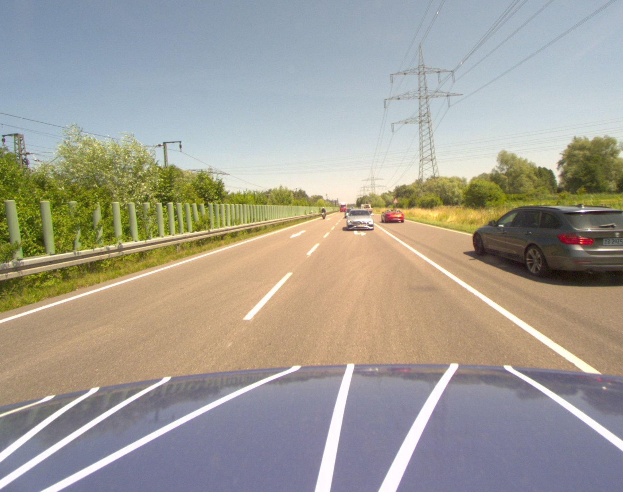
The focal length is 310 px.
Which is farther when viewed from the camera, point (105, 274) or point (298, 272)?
point (105, 274)

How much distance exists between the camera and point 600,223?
14.1ft

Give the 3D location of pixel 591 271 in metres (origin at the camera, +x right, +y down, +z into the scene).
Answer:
(4.32, 0.41, 4.23)

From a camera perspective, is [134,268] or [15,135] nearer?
[134,268]

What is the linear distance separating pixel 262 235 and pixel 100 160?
891 centimetres

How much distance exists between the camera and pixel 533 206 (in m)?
12.9

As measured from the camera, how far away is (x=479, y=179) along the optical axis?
118 ft

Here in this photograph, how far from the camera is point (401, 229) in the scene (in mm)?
20344

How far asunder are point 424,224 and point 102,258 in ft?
70.0

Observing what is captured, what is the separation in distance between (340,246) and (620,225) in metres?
9.61

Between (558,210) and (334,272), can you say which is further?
(558,210)

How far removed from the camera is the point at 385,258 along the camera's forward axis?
9687mm

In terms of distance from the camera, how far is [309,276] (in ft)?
25.5

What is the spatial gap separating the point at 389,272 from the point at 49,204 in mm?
9149

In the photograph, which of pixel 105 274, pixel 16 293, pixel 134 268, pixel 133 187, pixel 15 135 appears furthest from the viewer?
pixel 15 135

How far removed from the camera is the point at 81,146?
42.8 feet

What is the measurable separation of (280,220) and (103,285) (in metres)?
19.7

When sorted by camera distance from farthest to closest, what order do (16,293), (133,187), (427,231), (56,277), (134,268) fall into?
(427,231) → (133,187) → (134,268) → (56,277) → (16,293)

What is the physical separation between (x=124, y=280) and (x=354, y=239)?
9.55m

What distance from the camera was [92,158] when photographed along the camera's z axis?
43.8 ft

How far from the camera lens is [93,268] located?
29.2 ft

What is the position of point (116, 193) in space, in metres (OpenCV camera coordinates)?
(-7.33, -2.09, 12.73)

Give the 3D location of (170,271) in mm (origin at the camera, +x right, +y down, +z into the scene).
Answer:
(-3944, 669, 9637)
